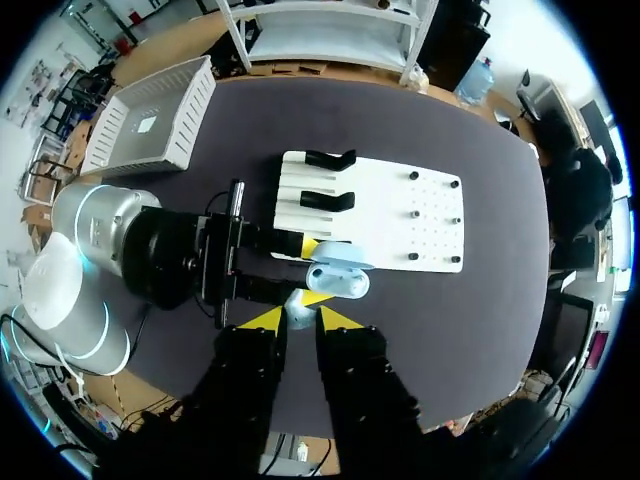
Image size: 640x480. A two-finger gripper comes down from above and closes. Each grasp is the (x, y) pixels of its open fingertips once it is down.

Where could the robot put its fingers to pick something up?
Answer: [[325, 219], [327, 188]]

